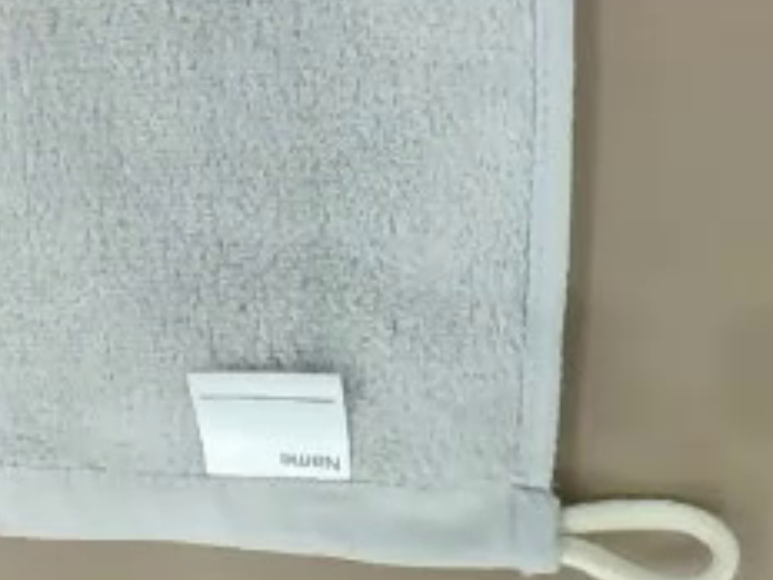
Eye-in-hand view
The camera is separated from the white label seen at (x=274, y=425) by 24.3 centimeters.
